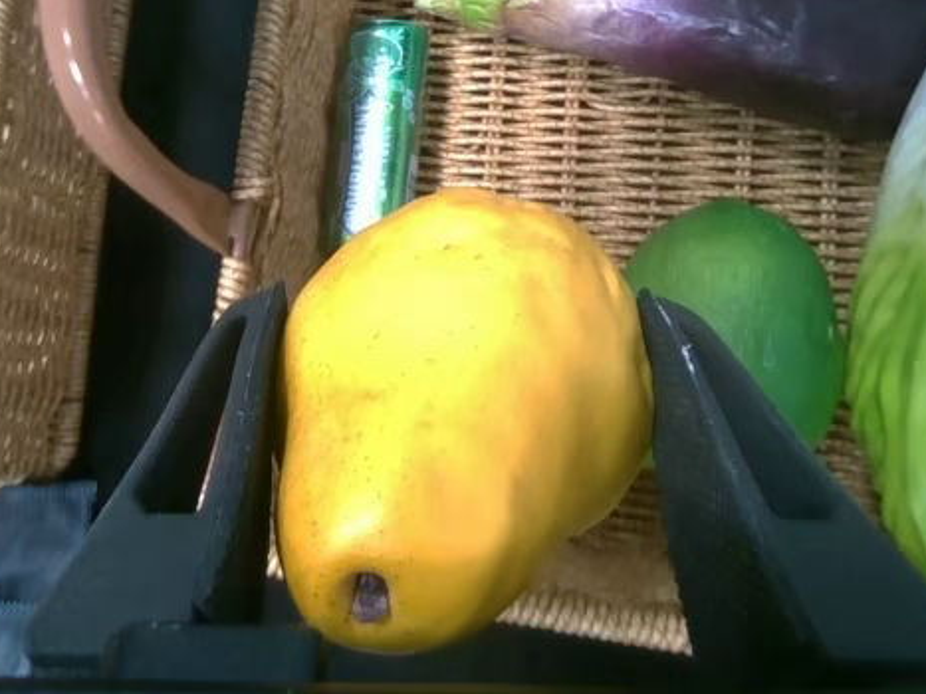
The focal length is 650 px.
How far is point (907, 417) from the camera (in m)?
0.15
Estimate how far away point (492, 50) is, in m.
0.24
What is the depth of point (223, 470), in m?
0.09
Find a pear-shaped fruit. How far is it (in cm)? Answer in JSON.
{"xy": [468, 379], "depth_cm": 9.4}
